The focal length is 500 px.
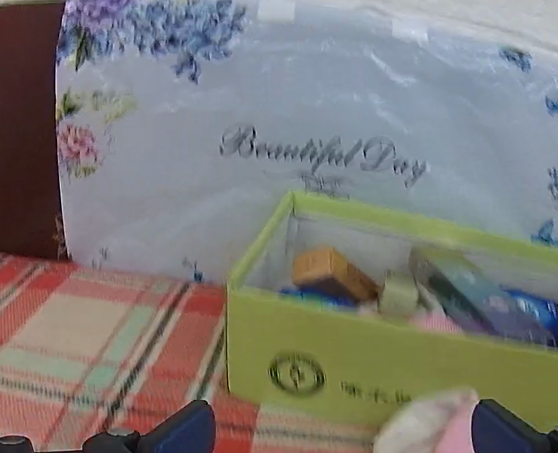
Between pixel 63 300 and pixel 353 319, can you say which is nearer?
pixel 353 319

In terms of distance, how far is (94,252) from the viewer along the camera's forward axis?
1.554 ft

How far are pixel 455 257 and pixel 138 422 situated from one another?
27.0cm

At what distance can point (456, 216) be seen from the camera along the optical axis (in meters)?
0.42

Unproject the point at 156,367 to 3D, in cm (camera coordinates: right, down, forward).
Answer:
(-8.9, 9.8, 34.0)

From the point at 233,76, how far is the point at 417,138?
160mm

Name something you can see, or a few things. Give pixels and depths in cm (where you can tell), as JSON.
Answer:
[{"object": "tan carton", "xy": [333, 271], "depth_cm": 32.8}, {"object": "blue packet", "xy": [535, 311]}, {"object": "lime green box", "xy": [437, 361], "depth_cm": 26.8}]

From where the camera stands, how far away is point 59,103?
41.4 cm

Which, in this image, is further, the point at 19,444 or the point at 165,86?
the point at 165,86

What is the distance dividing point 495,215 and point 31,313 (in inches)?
16.38

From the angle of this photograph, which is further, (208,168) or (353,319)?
(208,168)

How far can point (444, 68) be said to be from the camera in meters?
0.38

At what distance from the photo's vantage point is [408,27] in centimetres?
37.7

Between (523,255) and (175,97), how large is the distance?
323mm

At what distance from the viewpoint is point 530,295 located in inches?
14.40

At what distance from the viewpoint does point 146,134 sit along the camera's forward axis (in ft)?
1.38

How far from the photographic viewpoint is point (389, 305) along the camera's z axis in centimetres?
31.4

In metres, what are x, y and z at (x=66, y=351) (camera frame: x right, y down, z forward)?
(-0.162, 0.089, 0.344)
